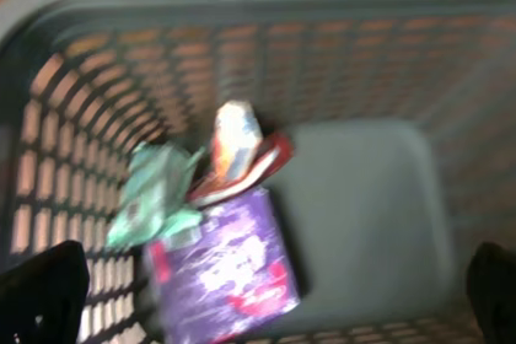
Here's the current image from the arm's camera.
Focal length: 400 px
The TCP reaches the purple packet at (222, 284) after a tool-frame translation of 5.1 cm left, 23.0 cm down and 20.0 cm forward.
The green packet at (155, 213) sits 36.6 cm from the camera.
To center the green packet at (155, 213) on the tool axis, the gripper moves 11.2 cm left and 16.3 cm down.
